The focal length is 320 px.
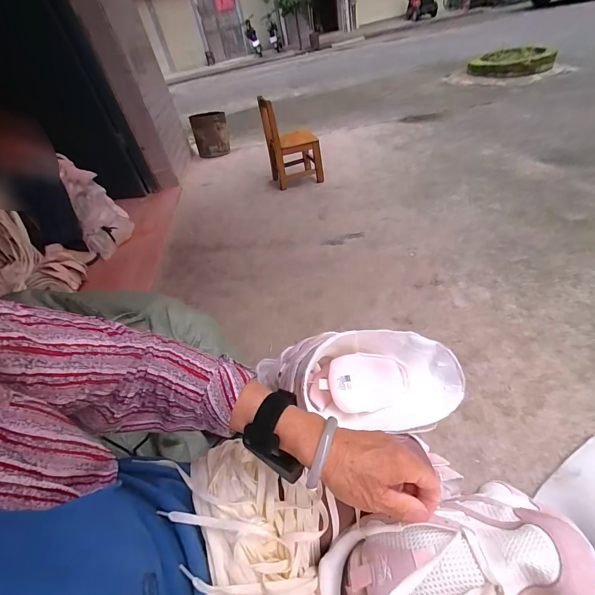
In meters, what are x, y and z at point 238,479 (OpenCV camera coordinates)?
(-0.065, 0.200, 0.353)

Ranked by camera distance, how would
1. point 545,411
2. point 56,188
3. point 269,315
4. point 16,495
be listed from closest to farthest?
point 16,495
point 545,411
point 269,315
point 56,188

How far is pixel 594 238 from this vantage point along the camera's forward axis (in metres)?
1.321

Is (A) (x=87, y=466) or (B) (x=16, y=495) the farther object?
(A) (x=87, y=466)

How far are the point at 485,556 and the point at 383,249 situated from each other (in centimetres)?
118.8

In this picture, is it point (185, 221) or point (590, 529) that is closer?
point (590, 529)

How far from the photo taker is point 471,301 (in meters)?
1.099

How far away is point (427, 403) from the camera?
1.566 feet

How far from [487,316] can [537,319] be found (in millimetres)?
142

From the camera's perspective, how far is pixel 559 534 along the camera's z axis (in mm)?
289

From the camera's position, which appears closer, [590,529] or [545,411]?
[590,529]

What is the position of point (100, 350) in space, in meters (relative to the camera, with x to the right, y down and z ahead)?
(-0.166, 0.045, 0.271)

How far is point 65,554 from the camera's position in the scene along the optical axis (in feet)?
0.648

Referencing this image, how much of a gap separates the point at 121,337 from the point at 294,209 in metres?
1.665

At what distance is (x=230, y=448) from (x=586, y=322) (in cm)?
113.4

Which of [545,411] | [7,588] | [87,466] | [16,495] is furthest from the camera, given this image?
[545,411]

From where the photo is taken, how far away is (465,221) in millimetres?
1464

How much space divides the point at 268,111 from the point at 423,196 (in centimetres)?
97.5

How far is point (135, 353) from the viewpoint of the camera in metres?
0.301

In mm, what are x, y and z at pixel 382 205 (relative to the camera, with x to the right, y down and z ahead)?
(466, -504, 1754)

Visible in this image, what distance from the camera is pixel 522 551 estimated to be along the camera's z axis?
28.1cm

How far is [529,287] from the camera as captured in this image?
1.115 m

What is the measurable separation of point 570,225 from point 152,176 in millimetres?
2388
